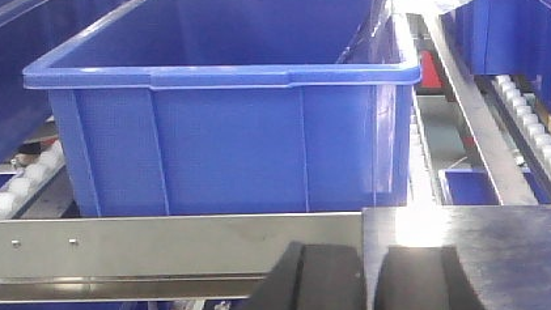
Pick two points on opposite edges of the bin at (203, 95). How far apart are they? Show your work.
True span ≈ 31.5 cm
Opposite edges: (50, 98), (411, 91)
Span in pixels = √((411 - 50)² + (98 - 91)²) = 361 px
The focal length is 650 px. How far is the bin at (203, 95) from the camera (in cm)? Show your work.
Distance = focal length · true span / span in pixels = 650 · 31.5 / 361 = 56.7 cm
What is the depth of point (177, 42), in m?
0.926
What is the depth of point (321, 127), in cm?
58.4
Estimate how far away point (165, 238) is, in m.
0.621
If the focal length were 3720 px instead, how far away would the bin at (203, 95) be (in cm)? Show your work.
Distance = focal length · true span / span in pixels = 3720 · 31.5 / 361 = 324.6 cm
